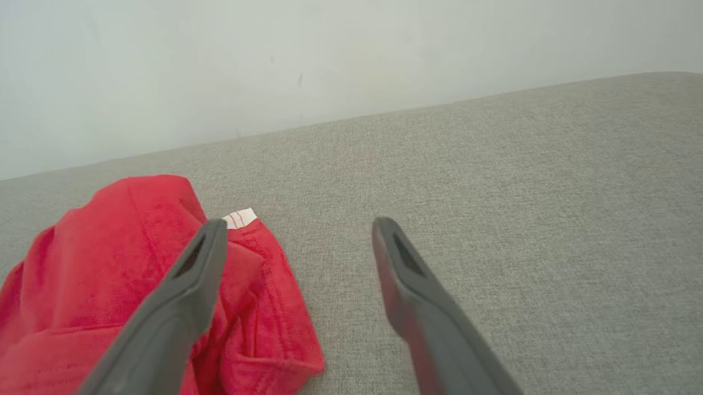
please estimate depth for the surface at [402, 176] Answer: approximately 0.28 m
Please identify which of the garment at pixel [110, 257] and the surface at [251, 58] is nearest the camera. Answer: the garment at pixel [110, 257]
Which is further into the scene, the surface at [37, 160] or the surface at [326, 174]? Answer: the surface at [37, 160]
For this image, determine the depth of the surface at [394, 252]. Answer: approximately 0.09 m
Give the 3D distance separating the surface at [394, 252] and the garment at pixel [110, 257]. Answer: approximately 0.13 m
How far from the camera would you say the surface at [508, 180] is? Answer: approximately 0.26 m
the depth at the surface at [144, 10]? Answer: approximately 0.44 m
